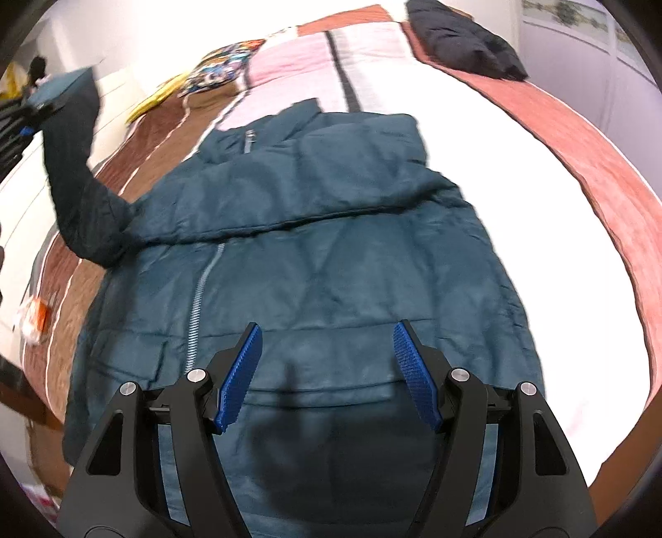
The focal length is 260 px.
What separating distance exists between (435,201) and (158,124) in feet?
4.270

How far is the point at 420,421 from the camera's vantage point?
0.456 ft

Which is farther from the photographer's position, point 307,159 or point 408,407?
point 307,159

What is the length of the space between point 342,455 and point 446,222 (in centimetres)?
22.2

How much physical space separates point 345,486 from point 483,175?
0.354 meters

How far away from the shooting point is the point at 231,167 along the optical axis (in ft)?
1.078

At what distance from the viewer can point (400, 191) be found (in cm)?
24.2

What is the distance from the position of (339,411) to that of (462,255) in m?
0.162

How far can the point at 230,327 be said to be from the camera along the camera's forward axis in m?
0.199

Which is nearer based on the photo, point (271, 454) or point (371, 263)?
point (271, 454)

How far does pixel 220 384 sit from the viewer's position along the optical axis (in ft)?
0.238

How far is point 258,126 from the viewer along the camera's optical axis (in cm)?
40.3

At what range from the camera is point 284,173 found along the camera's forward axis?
0.925 feet

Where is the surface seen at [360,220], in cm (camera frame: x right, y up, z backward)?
(3.0, 5.0, -24.5)

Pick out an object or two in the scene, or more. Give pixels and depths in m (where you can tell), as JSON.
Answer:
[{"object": "dark teal zip-up jacket", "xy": [323, 265], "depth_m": 0.223}, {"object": "black garment", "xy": [464, 42]}, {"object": "orange-and-white packet", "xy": [33, 319]}, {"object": "striped bedspread", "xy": [476, 137], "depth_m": 0.322}]

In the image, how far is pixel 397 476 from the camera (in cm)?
11.9

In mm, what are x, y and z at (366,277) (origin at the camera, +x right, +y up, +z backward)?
(31, -5, -209)

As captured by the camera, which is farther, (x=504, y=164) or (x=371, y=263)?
(x=504, y=164)
